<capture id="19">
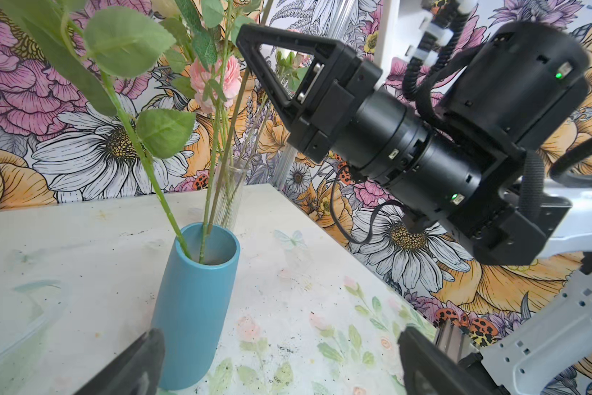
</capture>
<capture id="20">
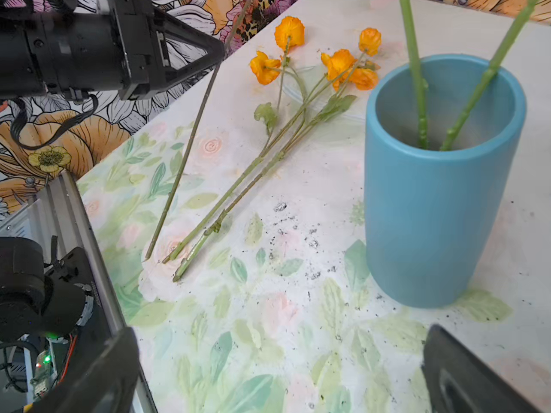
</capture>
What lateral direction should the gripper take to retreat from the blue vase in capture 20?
left
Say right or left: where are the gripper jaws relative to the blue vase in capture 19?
right
